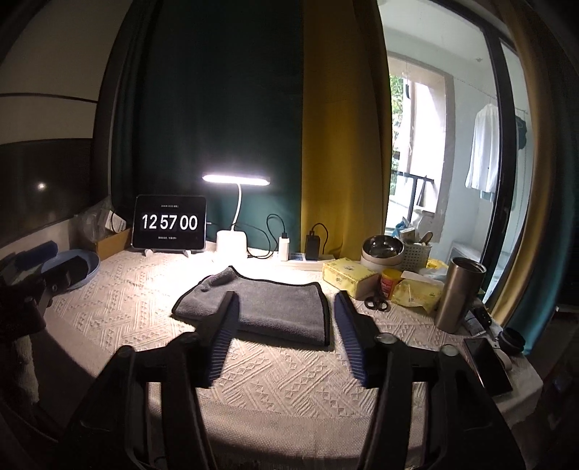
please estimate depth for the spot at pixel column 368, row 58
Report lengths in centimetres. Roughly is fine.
46cm

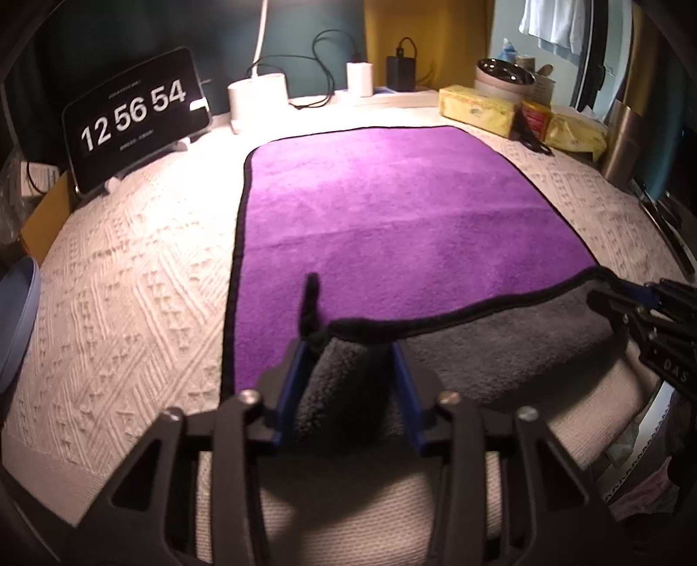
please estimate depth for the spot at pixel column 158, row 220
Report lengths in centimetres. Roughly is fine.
21cm

